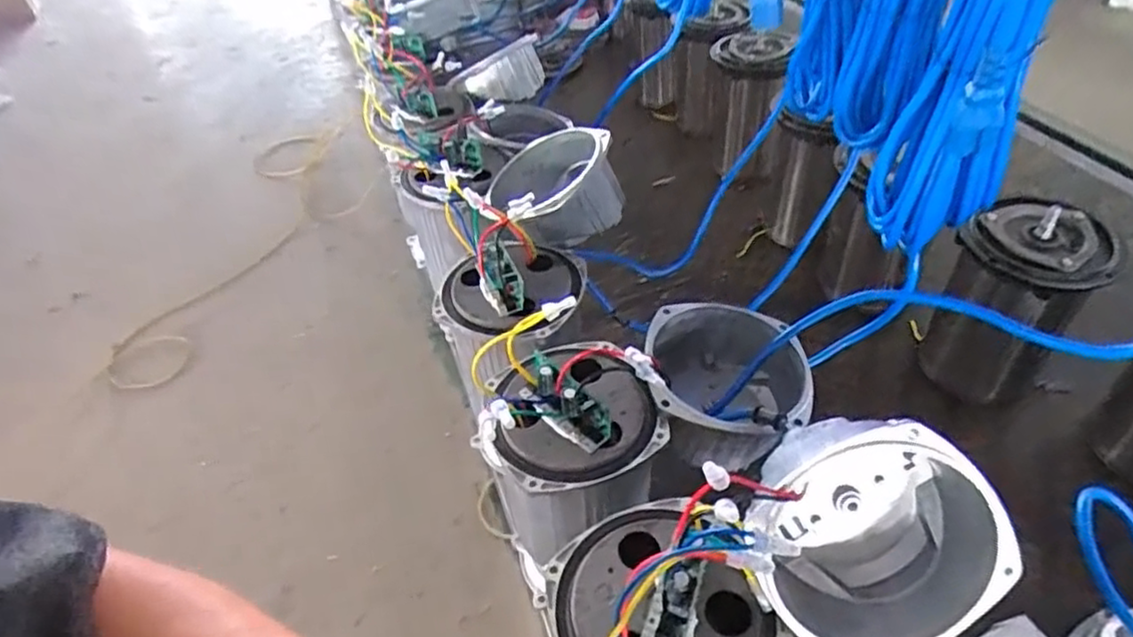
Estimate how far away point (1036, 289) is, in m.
0.66
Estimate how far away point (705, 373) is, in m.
0.52
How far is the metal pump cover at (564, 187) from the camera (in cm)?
67.1
